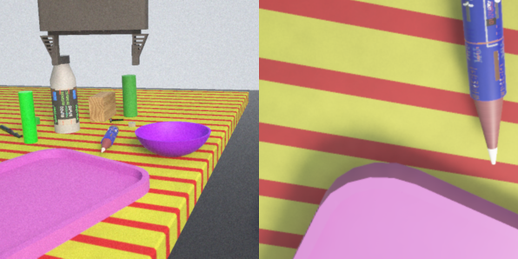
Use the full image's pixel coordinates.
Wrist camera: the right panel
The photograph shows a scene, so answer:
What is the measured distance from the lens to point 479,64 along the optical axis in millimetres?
210

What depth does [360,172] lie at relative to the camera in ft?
0.852

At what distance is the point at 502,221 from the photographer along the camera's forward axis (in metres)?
0.256

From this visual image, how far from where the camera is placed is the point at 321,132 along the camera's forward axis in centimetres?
25.9

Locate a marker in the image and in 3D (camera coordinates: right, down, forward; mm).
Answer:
[483, 26], at (41, -44, 201)

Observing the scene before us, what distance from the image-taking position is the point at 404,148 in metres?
0.257

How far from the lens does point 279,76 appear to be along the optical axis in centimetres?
24.6

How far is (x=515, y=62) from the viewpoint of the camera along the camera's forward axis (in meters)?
0.225

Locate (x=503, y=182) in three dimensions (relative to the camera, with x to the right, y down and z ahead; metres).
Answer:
(0.064, 0.029, 0.259)

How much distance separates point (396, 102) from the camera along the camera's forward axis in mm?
244
